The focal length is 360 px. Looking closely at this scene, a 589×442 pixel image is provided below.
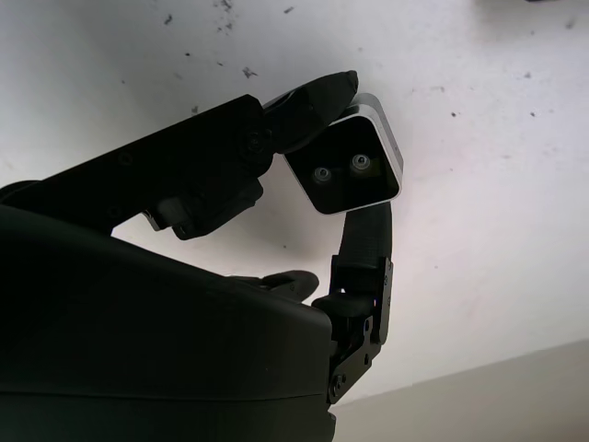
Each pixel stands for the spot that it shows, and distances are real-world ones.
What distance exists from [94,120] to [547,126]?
0.817 ft

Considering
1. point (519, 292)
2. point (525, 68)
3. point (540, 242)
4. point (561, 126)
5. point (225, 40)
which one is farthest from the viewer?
point (519, 292)

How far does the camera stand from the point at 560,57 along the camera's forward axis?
18.2 cm

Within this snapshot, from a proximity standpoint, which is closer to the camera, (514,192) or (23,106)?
(23,106)

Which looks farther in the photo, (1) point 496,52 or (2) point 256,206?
(2) point 256,206

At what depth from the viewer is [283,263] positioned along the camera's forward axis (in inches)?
10.67

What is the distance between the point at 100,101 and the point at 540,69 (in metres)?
0.216

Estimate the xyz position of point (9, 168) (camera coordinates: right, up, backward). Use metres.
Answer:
(-0.142, 0.026, -0.174)

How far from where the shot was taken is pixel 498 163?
23.2cm

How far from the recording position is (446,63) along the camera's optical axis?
17.3 cm

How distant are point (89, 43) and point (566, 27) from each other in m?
0.212

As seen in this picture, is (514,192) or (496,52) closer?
(496,52)

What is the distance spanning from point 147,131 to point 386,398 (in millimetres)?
525

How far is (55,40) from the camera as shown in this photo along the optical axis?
13.9cm

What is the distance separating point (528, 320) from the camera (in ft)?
1.528

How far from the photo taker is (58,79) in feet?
0.488

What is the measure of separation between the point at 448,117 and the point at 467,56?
0.110 feet

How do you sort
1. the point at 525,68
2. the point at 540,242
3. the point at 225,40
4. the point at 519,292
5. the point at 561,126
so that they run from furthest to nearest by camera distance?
the point at 519,292, the point at 540,242, the point at 561,126, the point at 525,68, the point at 225,40

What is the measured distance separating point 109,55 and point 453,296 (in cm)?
34.9

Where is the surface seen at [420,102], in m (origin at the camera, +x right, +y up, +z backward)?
(0.061, 0.062, -0.187)

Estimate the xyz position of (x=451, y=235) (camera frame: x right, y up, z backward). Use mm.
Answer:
(117, -10, -283)

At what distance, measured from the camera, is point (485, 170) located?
23.5 cm

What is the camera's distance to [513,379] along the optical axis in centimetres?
58.6
